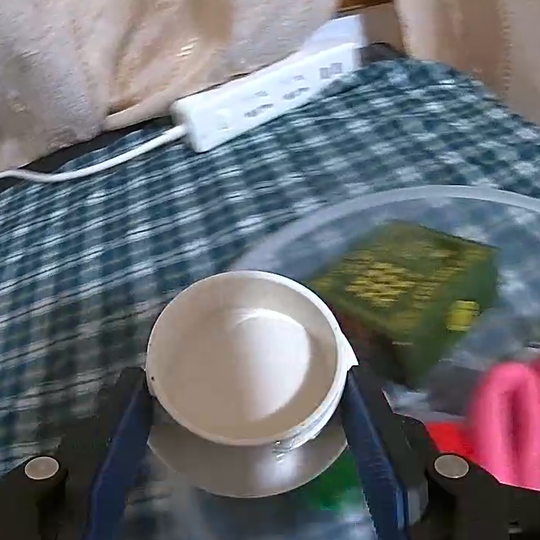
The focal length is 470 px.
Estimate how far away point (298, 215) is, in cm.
29.9
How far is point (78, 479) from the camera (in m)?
0.074
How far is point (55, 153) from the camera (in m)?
0.477
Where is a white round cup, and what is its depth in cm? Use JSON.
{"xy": [249, 359], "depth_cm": 11.7}
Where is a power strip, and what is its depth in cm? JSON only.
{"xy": [219, 112], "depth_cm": 39.1}
